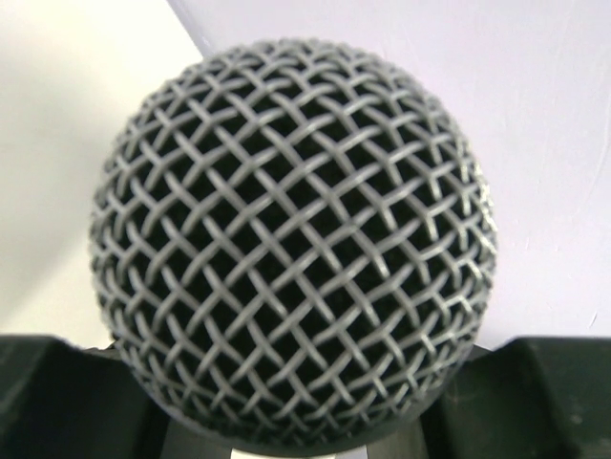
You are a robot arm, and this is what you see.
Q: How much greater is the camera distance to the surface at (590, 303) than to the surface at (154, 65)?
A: 13.2 centimeters
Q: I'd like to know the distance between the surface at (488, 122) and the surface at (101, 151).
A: 18.5 centimeters
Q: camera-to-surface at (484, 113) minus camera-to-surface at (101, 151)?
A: 2.5 centimeters
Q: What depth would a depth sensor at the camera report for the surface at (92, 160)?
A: 15.7 centimeters
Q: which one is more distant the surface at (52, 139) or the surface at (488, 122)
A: the surface at (488, 122)
